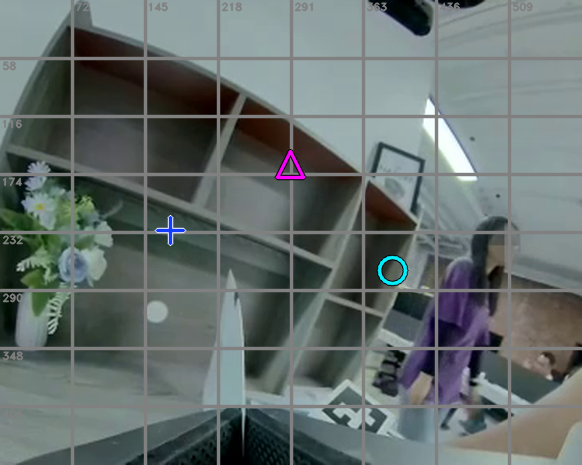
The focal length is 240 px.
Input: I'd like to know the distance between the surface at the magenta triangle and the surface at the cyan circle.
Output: They're about 16.2 inches apart.
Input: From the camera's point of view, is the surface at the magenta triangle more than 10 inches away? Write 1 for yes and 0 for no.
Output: 1
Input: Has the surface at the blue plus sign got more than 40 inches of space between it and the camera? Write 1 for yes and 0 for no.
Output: 0
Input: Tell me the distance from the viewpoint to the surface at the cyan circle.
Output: Somewhere near 27.8 inches.
